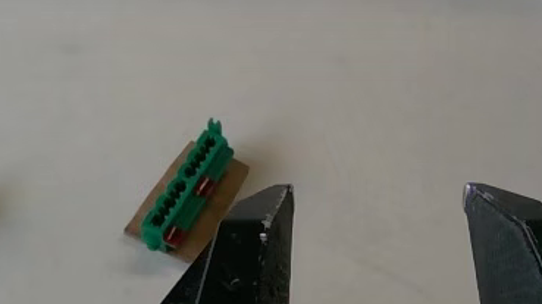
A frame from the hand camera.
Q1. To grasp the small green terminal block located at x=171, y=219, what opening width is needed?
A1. 13mm

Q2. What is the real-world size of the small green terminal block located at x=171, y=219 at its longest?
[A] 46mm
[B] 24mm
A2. A

